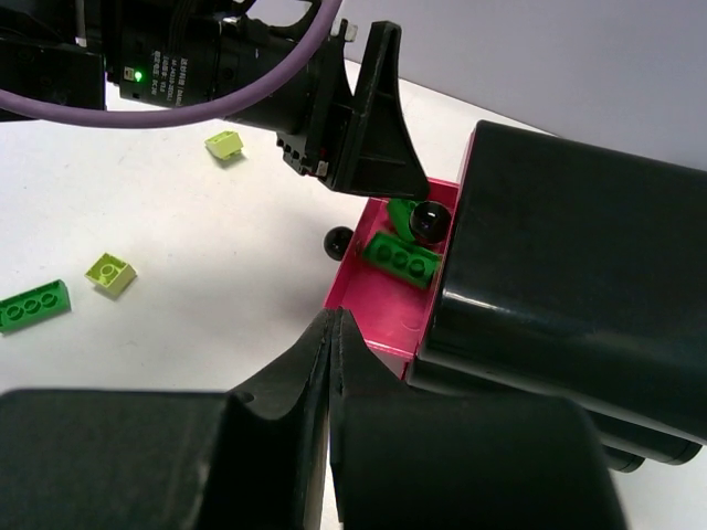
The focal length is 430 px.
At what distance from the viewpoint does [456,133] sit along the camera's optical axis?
567 mm

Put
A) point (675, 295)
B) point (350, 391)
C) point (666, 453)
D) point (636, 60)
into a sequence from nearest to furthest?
point (350, 391)
point (675, 295)
point (666, 453)
point (636, 60)

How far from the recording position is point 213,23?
22.5 centimetres

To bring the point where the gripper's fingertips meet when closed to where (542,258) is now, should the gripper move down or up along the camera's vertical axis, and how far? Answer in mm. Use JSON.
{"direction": "up", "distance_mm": 24}

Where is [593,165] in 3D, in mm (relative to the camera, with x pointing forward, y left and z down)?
(295, -165, -73)

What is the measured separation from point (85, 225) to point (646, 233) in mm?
535

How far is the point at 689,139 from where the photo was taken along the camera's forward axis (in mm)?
499

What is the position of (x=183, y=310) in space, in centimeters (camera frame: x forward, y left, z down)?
(43.7, 17.2, 4.0)

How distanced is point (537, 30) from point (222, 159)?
15.75 inches

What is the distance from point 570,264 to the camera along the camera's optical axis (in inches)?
9.98

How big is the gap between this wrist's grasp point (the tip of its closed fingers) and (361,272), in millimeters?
225

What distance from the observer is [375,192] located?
0.288 metres

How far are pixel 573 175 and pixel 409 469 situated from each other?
1.007ft

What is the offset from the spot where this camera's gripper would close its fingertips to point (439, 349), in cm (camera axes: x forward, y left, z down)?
(10.2, -5.6, 2.9)

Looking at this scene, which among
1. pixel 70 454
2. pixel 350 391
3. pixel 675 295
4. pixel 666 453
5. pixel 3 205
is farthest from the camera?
pixel 3 205

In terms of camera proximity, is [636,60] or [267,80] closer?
[267,80]

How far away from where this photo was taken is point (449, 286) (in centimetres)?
24.6

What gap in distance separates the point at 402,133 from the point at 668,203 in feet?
0.588

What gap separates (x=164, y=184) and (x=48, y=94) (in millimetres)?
328

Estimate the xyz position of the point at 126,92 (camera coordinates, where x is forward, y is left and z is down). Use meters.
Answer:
(0.231, 0.123, -0.097)

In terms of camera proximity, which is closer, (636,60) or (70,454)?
(70,454)

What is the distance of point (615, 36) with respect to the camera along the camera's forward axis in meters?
0.457

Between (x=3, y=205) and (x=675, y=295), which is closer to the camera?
(x=675, y=295)

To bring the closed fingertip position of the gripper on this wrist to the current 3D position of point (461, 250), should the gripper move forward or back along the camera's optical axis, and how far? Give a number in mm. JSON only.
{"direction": "forward", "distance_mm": 109}

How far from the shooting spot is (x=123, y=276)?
17.26 inches

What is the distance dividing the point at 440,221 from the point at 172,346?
285 mm

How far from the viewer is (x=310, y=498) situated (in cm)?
7.4
